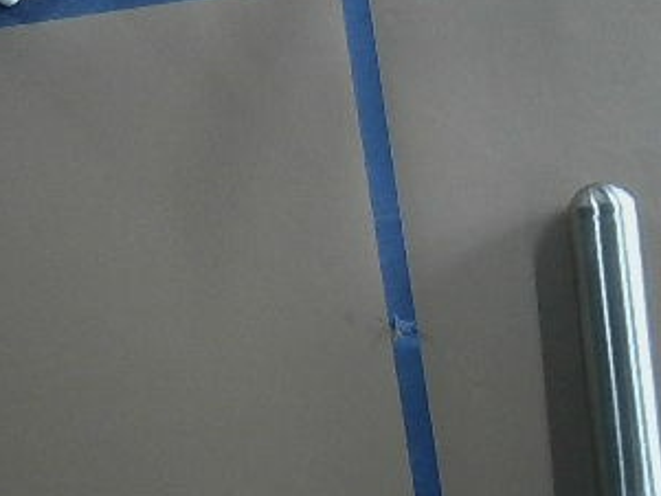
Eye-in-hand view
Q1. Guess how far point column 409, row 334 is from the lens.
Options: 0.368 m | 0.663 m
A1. 0.368 m

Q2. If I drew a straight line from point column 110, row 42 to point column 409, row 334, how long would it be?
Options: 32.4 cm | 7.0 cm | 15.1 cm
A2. 15.1 cm

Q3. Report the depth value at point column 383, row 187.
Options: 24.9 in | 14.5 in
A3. 14.5 in

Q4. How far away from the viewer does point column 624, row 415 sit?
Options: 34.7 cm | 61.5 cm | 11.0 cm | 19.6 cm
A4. 34.7 cm

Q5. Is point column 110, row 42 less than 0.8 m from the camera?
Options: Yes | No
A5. Yes

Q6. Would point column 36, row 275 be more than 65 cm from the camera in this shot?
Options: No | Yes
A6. No

